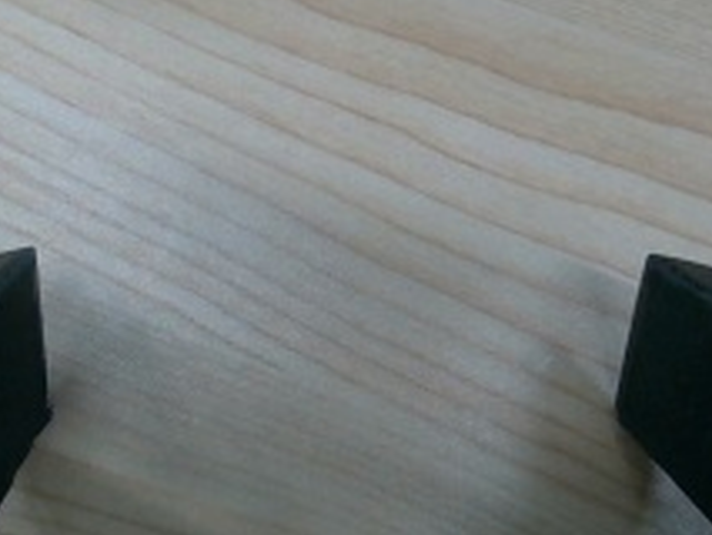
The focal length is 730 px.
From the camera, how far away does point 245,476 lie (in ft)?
0.32

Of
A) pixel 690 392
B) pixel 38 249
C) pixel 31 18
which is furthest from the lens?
pixel 31 18

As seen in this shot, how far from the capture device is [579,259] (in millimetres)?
118

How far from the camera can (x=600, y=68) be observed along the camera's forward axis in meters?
0.14

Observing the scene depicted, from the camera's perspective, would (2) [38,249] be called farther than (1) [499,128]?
No

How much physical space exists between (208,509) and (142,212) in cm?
4.7

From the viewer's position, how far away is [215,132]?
12.1 centimetres

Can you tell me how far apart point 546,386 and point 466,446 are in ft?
0.05

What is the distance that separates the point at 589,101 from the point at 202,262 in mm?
74

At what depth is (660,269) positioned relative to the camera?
0.09 meters

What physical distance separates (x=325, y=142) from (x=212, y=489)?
6.0 cm

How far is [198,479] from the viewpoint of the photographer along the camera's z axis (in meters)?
0.10

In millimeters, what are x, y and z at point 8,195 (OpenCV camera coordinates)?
(-56, -12, 111)

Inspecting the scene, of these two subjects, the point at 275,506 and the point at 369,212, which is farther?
the point at 369,212

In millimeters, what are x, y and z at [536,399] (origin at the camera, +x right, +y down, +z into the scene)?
(25, 19, 107)

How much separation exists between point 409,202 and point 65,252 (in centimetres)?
5.5

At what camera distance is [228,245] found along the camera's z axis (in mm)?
112

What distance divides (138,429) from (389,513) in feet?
0.12

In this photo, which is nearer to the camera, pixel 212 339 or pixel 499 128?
pixel 212 339

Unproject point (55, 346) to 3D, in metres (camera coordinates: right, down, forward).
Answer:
(-0.044, 0.011, 0.101)

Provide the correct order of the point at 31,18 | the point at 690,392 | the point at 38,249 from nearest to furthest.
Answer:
the point at 690,392 → the point at 38,249 → the point at 31,18

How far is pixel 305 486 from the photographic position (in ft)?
0.32

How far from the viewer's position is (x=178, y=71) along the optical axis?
0.414 ft
